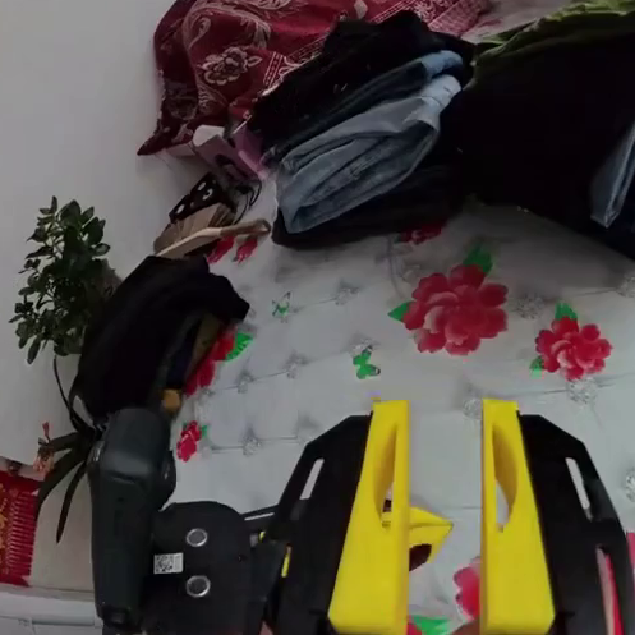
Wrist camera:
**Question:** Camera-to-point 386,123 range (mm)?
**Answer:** 505

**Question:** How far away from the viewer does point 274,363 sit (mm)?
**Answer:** 640

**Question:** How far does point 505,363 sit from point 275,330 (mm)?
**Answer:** 433

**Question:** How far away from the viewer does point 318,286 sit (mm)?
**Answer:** 676

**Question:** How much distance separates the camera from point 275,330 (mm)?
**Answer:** 689

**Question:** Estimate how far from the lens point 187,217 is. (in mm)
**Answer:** 1210

